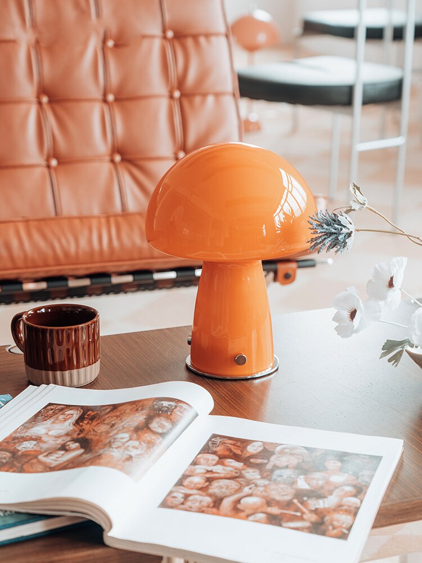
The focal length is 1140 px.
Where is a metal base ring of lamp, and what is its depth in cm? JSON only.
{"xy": [231, 378], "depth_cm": 133.1}
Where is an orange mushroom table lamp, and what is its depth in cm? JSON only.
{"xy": [231, 247], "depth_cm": 125.0}
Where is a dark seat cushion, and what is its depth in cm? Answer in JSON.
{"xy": [319, 82], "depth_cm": 284.0}
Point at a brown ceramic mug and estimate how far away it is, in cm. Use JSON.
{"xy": [59, 343], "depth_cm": 127.8}
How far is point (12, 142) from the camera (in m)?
2.036
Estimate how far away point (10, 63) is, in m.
2.049
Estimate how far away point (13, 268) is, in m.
1.889
